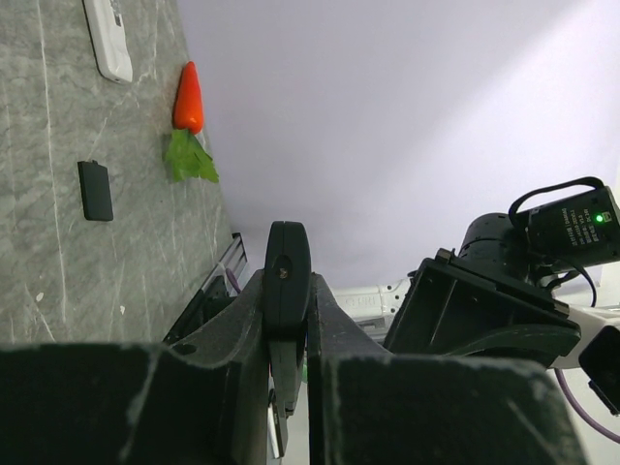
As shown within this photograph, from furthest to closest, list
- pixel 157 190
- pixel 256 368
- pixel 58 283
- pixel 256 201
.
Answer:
pixel 256 201 > pixel 157 190 > pixel 58 283 > pixel 256 368

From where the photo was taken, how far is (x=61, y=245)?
0.32 metres

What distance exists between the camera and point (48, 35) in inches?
13.47

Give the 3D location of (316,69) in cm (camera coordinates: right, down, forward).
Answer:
(1.5, -32.1, 73.2)

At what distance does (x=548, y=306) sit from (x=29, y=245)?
0.37m

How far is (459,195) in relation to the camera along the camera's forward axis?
0.81 metres

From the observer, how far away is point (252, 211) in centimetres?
83.2

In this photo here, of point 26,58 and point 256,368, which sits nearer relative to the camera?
point 256,368

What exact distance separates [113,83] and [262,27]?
1.243 ft

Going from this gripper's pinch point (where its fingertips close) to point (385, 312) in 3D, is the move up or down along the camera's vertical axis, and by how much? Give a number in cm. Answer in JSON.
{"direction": "down", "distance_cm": 10.1}

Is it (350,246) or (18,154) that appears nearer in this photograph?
(18,154)

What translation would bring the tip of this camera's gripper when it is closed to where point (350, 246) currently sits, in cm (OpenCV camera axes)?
(9.9, 0.8, 70.3)

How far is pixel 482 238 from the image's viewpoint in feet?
1.03

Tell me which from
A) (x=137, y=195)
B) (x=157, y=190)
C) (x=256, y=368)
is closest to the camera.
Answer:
(x=256, y=368)

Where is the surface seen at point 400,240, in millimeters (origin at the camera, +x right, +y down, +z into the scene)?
(205, 13, 846)

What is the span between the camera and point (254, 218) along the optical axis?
83.8 cm

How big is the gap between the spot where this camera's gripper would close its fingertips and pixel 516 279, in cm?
20.2

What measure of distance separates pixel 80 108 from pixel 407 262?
27.23 inches

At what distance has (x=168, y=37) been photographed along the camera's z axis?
0.62 metres

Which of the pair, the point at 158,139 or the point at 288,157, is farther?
the point at 288,157

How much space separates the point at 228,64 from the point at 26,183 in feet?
1.75

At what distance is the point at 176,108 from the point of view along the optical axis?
59.4 centimetres

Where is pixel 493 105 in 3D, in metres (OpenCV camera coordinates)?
(0.364, -0.256, 0.741)

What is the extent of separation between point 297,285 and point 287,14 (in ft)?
2.42

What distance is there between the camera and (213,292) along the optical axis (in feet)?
2.07

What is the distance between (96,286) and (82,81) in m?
0.21

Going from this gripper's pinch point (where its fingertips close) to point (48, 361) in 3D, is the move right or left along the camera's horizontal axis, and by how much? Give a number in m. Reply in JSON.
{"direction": "left", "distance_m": 0.017}
